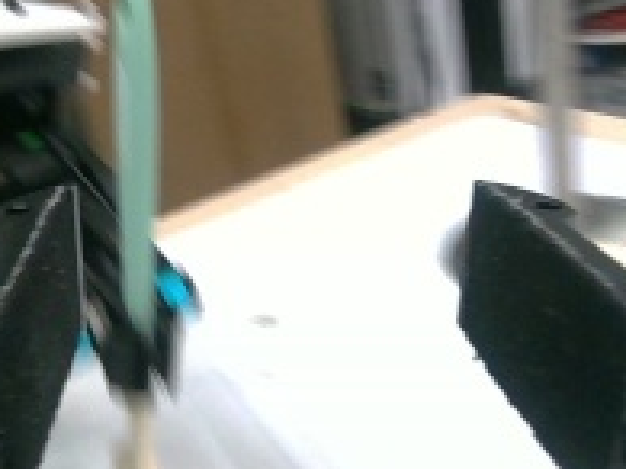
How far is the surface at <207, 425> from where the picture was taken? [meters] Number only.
0.370
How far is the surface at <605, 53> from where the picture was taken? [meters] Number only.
2.731
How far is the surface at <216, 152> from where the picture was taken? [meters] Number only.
1.921
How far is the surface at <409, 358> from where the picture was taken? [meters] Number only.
0.396
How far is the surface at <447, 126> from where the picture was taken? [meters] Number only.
0.714
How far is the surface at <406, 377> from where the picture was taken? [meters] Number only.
0.382
